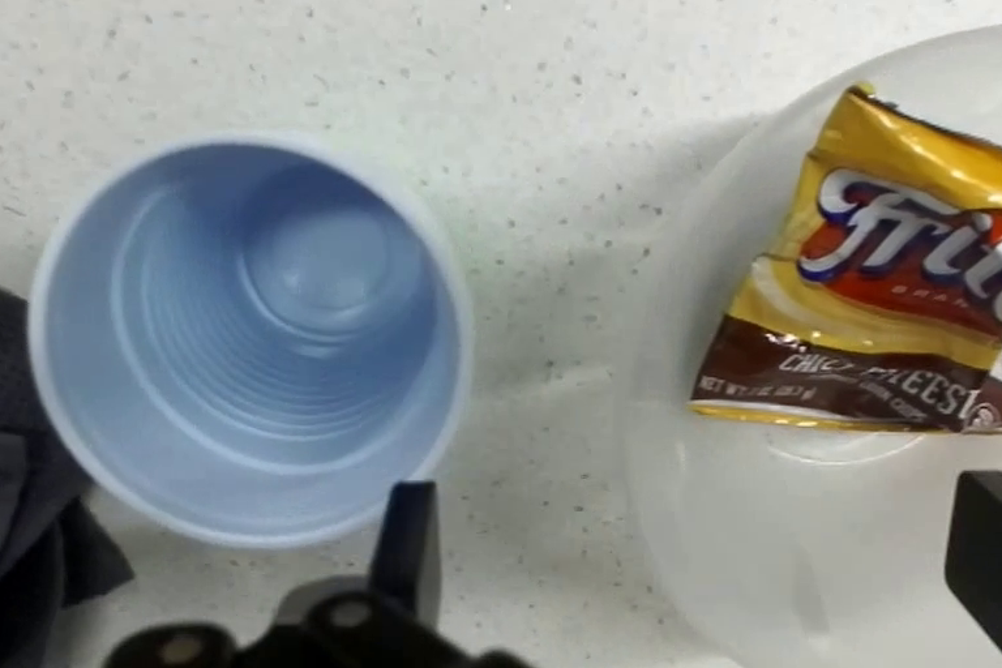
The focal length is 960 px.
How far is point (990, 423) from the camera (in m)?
0.317
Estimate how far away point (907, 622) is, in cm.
34.9
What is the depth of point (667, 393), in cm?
33.5
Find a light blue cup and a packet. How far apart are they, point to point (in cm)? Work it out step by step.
Light blue cup: pixel (249, 328), depth ≈ 28.6 cm
Packet: pixel (933, 245), depth ≈ 27.3 cm
Difference across the image ≈ 20.0 cm
Depth difference = 28.6 - 27.3 = 1.3 cm
Distance = √(difference across the image² + depth difference²) = √(20.0² + 1.3²) = 20.0 cm
